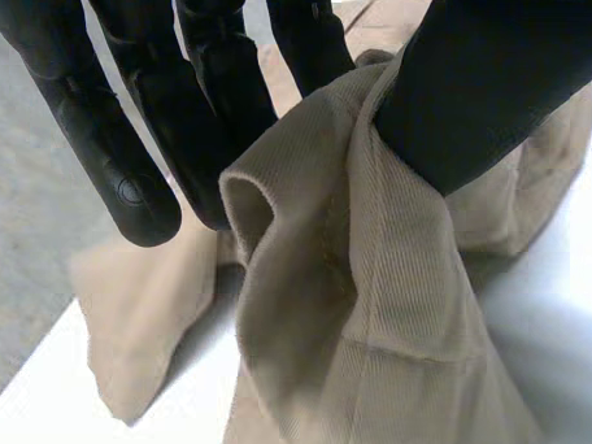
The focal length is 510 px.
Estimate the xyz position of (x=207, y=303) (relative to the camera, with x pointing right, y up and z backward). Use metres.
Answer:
(-0.064, -0.059, -0.366)

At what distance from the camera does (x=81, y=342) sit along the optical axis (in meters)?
0.53

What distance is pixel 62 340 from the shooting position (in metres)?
0.59

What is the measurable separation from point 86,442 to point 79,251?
35.2cm

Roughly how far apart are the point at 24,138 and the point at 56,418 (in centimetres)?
36.1

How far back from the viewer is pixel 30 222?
642 mm

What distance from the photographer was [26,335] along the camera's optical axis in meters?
0.65

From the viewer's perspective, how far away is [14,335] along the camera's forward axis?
64.4 cm

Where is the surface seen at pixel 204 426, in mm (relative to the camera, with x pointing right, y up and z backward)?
(-53, -117, -287)

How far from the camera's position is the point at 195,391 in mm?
316

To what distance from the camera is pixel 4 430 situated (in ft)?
1.74

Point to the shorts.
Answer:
(357, 349)

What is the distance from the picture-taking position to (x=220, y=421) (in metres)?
0.28
